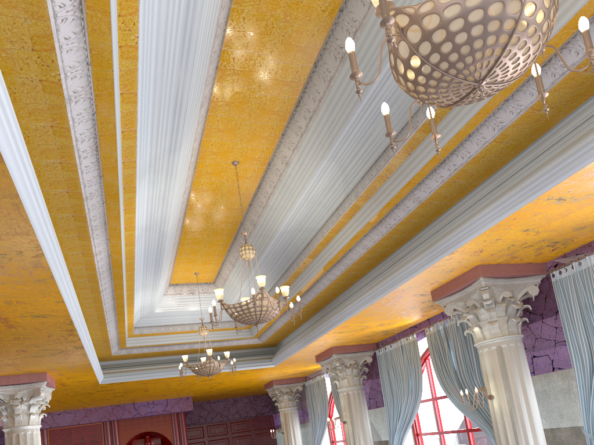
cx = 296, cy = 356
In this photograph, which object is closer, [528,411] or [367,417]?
[528,411]

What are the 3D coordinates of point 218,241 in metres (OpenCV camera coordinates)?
(-1.33, -1.95, 8.43)

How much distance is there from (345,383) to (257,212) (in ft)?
15.5

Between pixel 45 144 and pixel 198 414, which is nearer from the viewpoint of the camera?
pixel 45 144

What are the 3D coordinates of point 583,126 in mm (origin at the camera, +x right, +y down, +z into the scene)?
(2261, -1810, 3916)

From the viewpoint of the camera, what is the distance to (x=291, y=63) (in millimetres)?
4644

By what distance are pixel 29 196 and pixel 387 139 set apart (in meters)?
3.38

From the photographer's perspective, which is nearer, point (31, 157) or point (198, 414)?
point (31, 157)

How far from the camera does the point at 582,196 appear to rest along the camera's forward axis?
14.5ft

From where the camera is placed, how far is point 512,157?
4.69 metres

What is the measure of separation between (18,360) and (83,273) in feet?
8.19

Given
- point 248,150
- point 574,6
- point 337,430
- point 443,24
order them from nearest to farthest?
point 443,24 → point 574,6 → point 248,150 → point 337,430

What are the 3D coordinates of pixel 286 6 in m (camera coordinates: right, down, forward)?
(-0.08, -2.83, 4.02)

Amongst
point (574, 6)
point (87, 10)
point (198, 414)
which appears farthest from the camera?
point (198, 414)

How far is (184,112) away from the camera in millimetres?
4373

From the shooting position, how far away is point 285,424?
49.7 feet

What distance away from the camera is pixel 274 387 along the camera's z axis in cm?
1502

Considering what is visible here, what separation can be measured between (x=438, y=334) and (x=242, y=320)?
4.12 m

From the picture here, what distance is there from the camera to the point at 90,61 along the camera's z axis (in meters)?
2.97

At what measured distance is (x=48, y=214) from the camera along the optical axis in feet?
11.9

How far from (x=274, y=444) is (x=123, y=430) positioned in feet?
18.9

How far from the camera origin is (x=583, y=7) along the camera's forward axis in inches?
123

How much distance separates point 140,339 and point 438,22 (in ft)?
31.7
